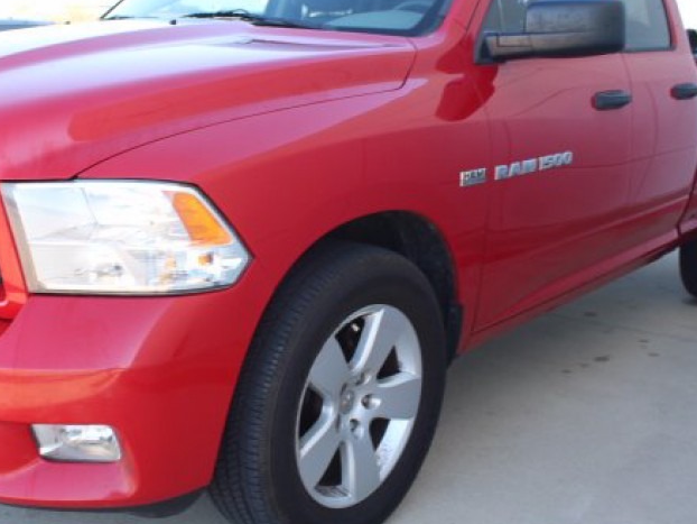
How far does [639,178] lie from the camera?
369 centimetres

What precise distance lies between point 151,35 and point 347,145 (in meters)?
0.78

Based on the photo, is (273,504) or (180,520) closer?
(273,504)

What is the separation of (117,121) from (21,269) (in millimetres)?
370

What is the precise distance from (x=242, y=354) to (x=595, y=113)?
179cm

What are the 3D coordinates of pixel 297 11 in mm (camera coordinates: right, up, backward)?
(-169, 829, -3086)

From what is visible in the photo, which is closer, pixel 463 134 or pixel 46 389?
pixel 46 389

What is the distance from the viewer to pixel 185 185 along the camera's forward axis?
192cm

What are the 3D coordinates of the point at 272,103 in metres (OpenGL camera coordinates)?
(-0.18, 0.37, -2.16)

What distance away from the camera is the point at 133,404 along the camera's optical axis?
74.2 inches

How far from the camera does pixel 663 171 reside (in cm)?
390

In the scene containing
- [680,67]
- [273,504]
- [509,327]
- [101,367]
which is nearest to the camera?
[101,367]

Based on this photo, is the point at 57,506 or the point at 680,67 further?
the point at 680,67

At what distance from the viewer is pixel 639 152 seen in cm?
363

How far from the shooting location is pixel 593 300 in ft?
16.7

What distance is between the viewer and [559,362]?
405cm

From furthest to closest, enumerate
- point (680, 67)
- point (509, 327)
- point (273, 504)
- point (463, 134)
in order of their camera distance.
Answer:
point (680, 67)
point (509, 327)
point (463, 134)
point (273, 504)

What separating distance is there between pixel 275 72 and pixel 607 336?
8.98 feet

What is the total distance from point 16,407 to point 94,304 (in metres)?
0.26

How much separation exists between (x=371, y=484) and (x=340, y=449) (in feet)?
0.53

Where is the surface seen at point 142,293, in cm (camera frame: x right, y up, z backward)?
(-42, -6, -190)

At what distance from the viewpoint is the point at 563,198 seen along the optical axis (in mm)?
3174

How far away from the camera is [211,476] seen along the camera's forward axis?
6.88 ft
